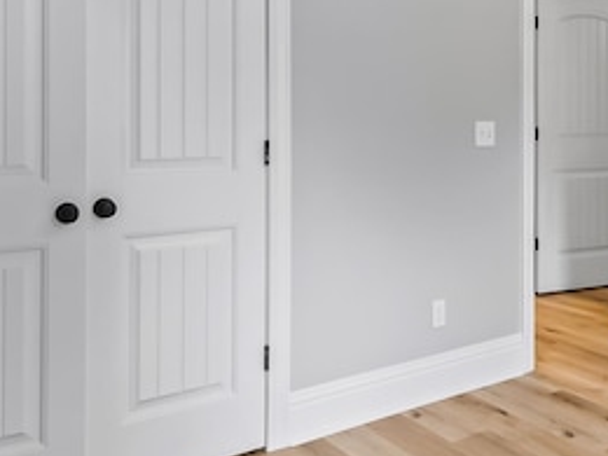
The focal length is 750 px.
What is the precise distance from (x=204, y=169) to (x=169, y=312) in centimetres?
50

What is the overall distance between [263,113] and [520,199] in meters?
1.43

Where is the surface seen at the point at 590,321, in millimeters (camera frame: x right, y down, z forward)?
(1737, 559, 4479)

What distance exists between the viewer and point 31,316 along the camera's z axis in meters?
2.51

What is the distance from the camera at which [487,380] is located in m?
3.53

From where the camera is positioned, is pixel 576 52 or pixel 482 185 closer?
pixel 482 185

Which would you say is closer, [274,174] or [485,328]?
[274,174]

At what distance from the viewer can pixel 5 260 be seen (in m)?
2.45

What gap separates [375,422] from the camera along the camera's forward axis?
320 cm

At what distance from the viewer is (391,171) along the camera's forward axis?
10.2ft

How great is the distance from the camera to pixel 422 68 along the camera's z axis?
123 inches

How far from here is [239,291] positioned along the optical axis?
2.87 m

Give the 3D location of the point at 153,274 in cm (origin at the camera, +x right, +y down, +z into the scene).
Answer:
(-49, 14, 270)

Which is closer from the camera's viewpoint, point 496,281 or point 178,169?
point 178,169

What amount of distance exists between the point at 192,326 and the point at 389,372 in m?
0.91

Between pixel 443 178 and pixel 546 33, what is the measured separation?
7.52 ft

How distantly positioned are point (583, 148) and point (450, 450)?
298cm

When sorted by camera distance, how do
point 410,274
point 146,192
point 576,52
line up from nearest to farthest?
point 146,192 < point 410,274 < point 576,52

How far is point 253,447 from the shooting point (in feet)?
9.80

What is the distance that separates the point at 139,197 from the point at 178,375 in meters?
0.64

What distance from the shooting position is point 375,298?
10.4 ft

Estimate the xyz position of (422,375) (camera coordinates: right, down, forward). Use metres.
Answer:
(0.52, 0.62, 3.33)

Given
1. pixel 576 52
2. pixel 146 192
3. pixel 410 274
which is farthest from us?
pixel 576 52
